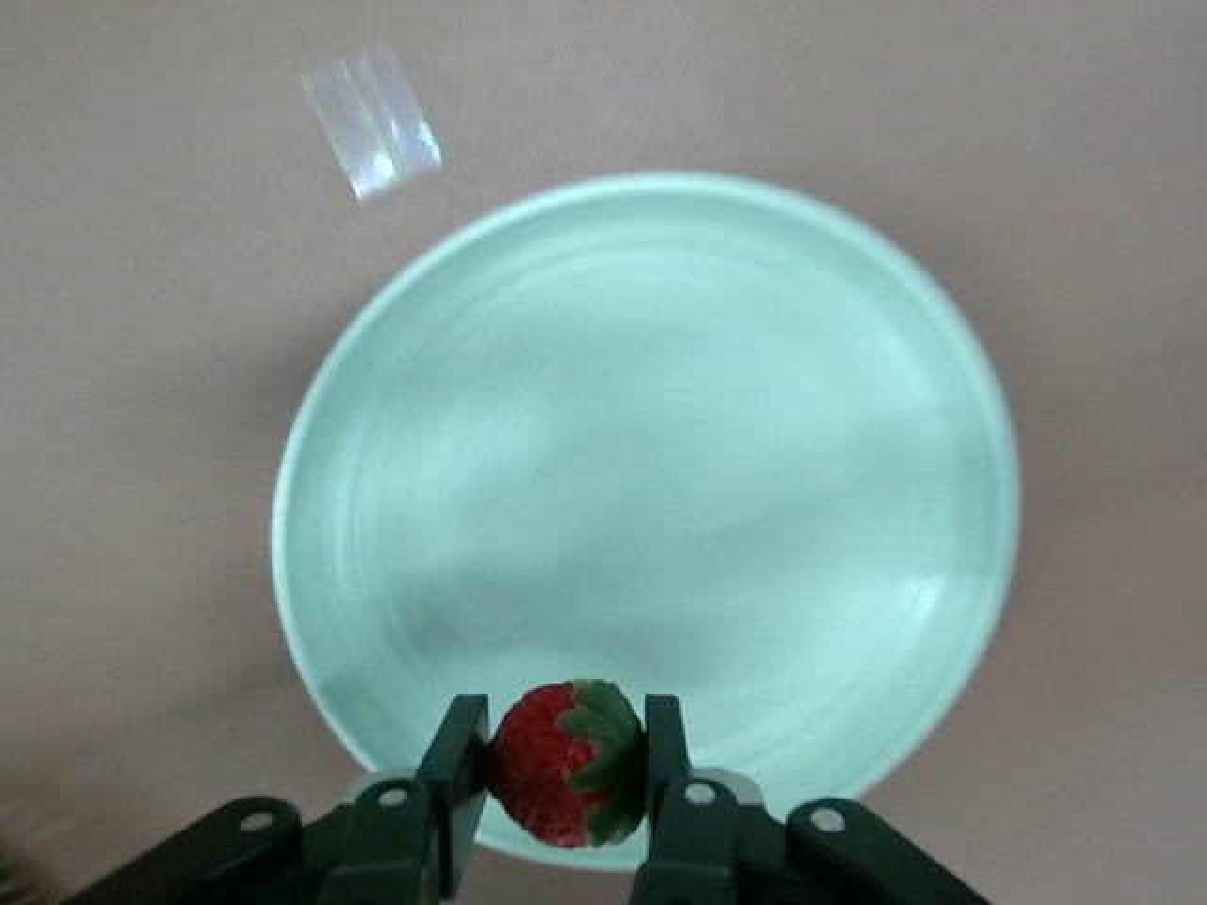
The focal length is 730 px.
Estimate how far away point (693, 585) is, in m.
0.219
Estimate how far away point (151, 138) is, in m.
0.177
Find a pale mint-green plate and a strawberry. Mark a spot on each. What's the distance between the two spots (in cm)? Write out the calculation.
Pale mint-green plate: pixel (664, 434), depth: about 20.6 cm
Strawberry: pixel (568, 749), depth: about 13.4 cm
Offset across the image: about 6.5 cm
Depth offset = 20.6 - 13.4 = 7.2 cm
Total distance = sqrt(offset across the image^2 + depth offset^2) = sqrt(6.5^2 + 7.2^2) = 9.7 cm
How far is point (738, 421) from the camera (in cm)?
20.7
